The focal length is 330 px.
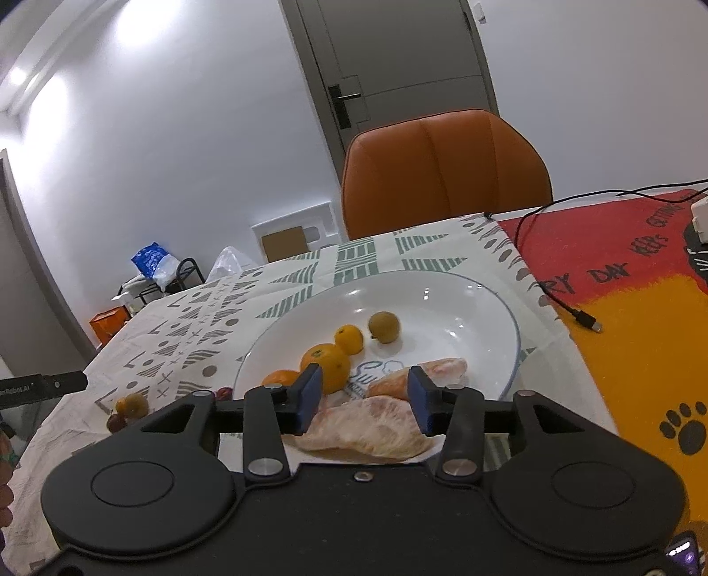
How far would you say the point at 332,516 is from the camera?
4.5 centimetres

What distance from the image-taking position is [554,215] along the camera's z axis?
0.423 m

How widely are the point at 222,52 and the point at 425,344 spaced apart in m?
1.822

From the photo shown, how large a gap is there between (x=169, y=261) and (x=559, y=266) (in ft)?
6.691

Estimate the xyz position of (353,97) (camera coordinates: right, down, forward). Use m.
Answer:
(-0.049, -0.953, 1.419)

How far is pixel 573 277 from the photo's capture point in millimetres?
292

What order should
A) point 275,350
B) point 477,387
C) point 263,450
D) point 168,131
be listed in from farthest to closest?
point 168,131 → point 275,350 → point 477,387 → point 263,450

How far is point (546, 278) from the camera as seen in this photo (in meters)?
0.305

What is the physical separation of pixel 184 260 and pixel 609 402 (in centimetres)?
206.1

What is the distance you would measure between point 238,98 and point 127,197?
98.8 centimetres

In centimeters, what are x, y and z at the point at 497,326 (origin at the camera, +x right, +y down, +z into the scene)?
(9.3, 2.3, 21.7)

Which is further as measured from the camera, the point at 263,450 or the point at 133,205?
the point at 133,205

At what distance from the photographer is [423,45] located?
1265 millimetres

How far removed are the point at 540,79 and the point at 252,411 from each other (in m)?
1.346

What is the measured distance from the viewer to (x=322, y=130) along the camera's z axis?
59.24 inches

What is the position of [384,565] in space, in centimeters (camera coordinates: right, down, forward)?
(0.3, 3.8, 3.5)

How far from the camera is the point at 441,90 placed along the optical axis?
1378 millimetres

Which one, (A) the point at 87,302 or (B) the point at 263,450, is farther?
(A) the point at 87,302

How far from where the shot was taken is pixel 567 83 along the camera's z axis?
2.472 feet

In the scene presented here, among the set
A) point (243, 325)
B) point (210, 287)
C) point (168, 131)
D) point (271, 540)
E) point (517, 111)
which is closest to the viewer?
point (271, 540)

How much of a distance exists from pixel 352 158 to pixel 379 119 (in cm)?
96.7

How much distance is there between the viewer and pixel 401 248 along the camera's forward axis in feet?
1.465

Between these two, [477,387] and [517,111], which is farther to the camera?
[517,111]
